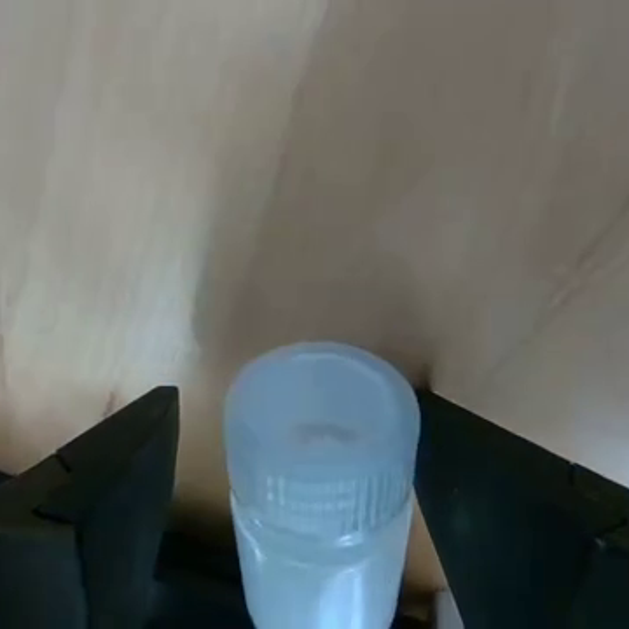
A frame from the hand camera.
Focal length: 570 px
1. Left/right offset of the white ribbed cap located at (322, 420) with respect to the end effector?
0.3 cm to the right
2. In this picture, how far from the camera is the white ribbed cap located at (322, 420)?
9.5 cm
